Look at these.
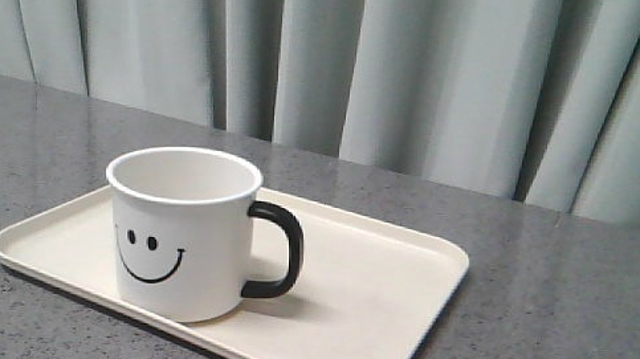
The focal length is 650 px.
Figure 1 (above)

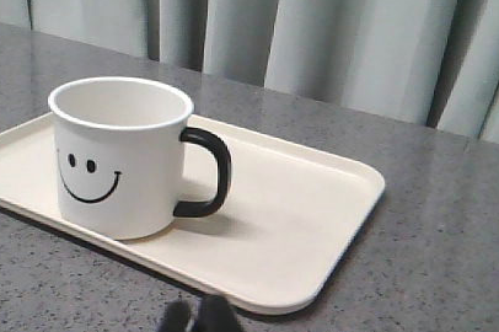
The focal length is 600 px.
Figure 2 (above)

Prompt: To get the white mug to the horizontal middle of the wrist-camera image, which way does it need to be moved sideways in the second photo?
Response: right

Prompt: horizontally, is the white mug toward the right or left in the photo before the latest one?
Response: left

